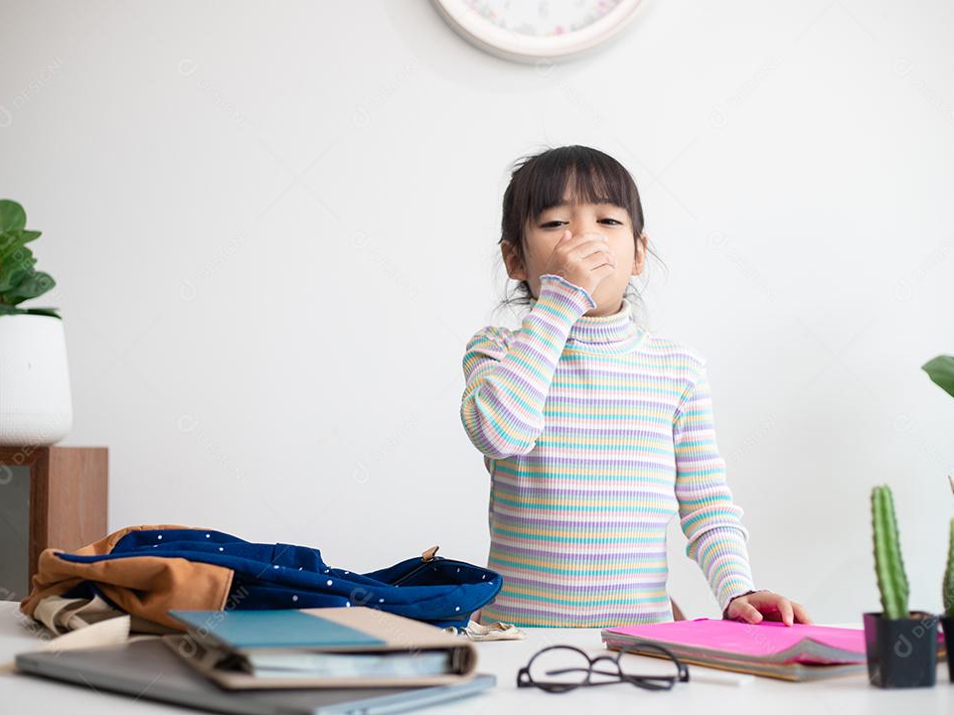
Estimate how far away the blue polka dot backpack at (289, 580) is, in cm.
76.8
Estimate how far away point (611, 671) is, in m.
0.675
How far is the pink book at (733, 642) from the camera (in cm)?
72.5
